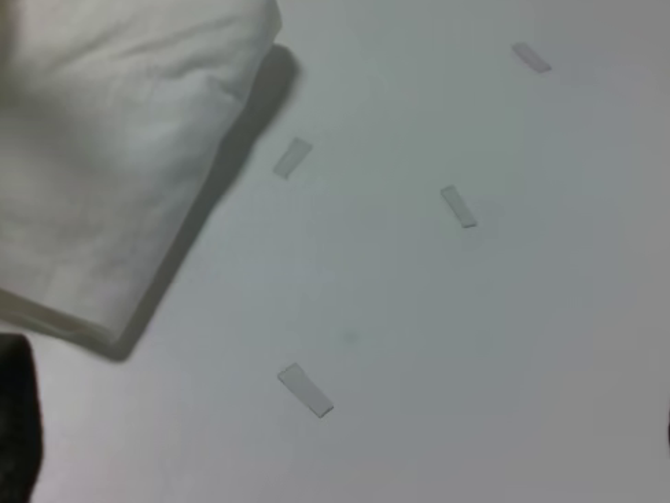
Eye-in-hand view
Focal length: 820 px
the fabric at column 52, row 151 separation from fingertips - 32.1 cm.
